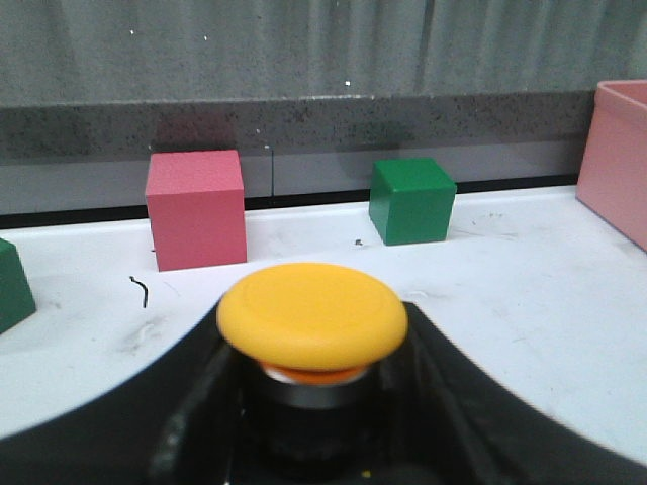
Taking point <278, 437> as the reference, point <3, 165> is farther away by 0.25 metres.
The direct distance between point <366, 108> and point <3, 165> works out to 0.26 metres.
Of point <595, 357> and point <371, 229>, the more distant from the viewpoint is point <371, 229>.
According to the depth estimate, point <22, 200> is 0.37 metres from the camera.
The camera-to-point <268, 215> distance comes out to 0.40 metres.
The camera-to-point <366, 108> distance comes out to 0.37 metres.
